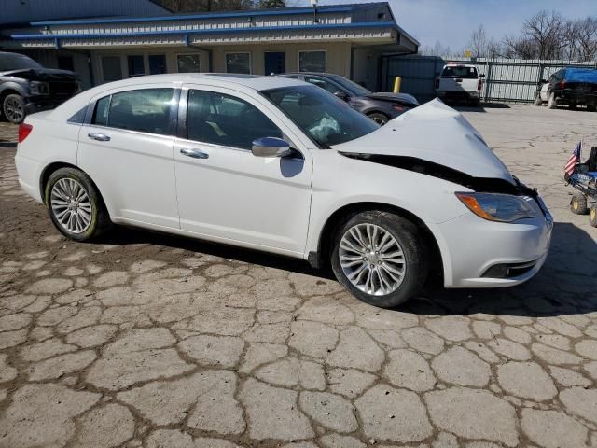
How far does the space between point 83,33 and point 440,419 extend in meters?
22.7

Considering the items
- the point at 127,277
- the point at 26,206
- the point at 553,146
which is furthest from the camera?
the point at 553,146

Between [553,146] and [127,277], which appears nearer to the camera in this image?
[127,277]

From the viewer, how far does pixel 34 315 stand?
11.7 feet

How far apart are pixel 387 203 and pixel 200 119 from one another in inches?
67.6

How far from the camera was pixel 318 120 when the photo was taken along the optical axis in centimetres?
412

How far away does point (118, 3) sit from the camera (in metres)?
29.3

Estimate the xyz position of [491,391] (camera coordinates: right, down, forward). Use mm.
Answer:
(1064, 925, 2758)

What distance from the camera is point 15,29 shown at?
22.4 m

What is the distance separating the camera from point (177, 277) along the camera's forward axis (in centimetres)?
417

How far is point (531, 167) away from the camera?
8852 millimetres

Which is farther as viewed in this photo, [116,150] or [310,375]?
[116,150]

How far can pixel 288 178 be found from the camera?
3.69 m

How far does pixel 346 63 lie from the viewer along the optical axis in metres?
18.5

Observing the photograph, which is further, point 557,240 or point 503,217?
point 557,240

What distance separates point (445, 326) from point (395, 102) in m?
8.35

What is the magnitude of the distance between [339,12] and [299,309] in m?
15.7

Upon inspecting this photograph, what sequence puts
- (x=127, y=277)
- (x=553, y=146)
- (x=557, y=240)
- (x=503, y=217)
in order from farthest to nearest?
(x=553, y=146), (x=557, y=240), (x=127, y=277), (x=503, y=217)

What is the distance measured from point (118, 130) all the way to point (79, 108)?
55cm

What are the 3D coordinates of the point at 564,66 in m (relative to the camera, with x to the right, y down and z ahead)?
(13.36, -7.88, 25.03)

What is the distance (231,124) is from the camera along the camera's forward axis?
4008 millimetres

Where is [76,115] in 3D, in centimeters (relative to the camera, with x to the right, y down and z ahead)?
(-206, -101, 462)

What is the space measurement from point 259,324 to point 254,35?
53.7 ft
